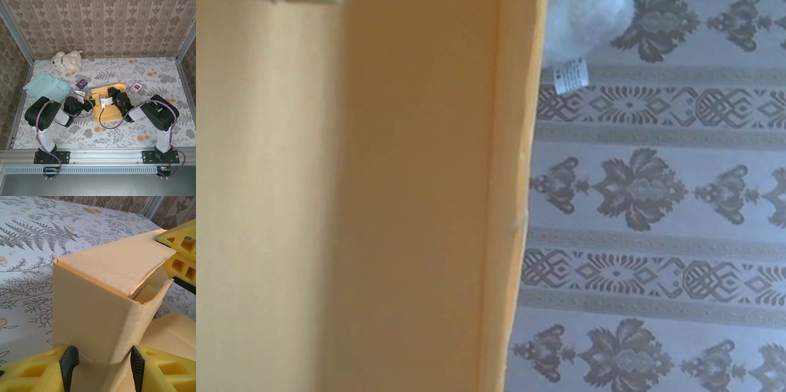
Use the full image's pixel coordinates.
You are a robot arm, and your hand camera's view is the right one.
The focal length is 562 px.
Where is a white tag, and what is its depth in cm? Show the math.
Pixel: (570, 73)
Edge pixels: (554, 83), (588, 71)
Apparent size = √((588 − 554)² + (83 − 71)²) = 36 px
True size ≈ 2.6 cm
Depth = focal length × true size / apparent size = 562 × 2.6 / 36 = 40.6 cm
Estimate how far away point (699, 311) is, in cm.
45.1
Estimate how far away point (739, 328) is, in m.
0.445
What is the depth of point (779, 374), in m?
0.439
